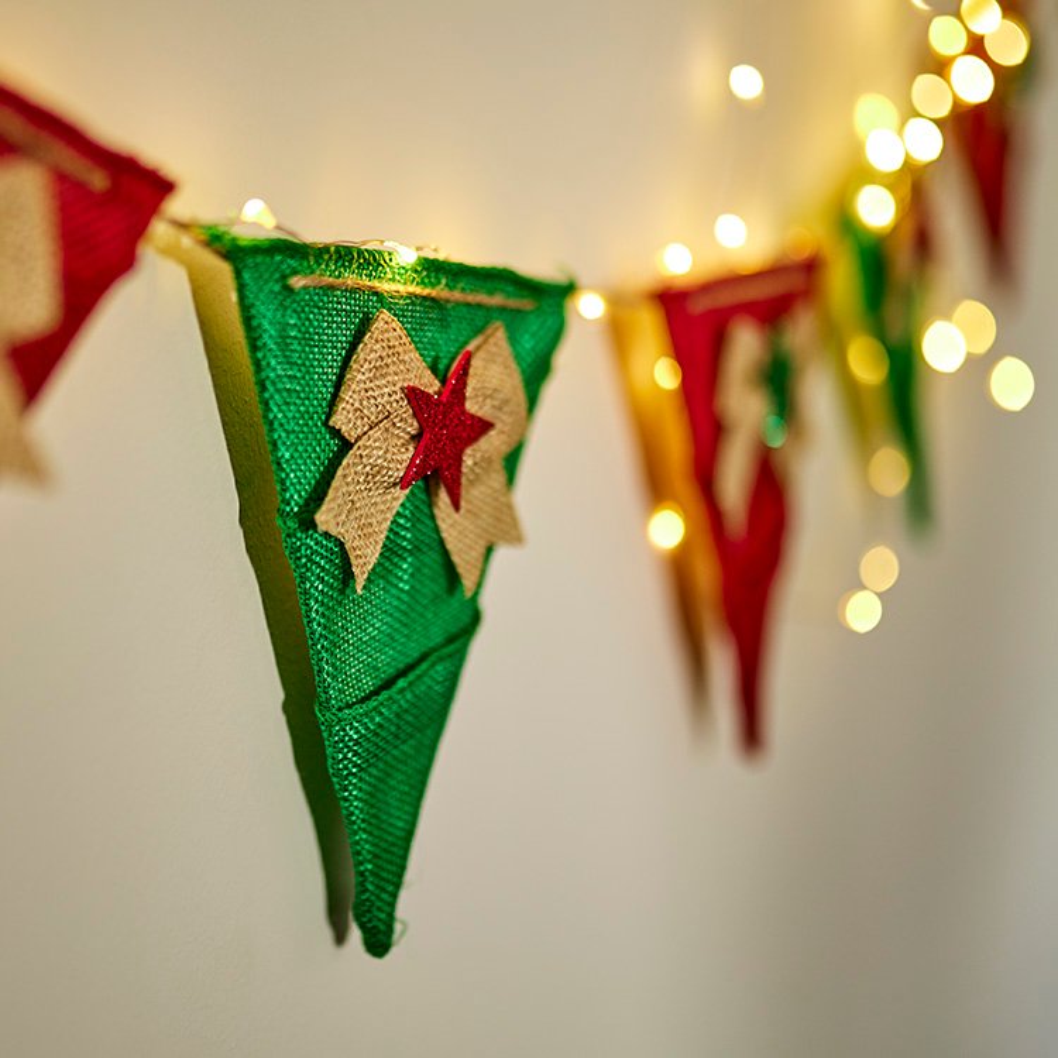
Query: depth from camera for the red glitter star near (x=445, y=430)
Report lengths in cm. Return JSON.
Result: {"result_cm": 49.8}
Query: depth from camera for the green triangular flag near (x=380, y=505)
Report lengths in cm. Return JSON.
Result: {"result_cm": 48.1}
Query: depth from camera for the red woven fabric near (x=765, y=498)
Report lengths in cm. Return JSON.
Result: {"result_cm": 69.2}
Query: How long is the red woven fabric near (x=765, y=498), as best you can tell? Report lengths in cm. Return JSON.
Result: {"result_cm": 16.9}
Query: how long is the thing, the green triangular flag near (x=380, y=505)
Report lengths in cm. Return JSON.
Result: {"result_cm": 18.1}
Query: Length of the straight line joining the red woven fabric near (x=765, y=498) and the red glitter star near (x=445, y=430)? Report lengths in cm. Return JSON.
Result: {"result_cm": 22.2}
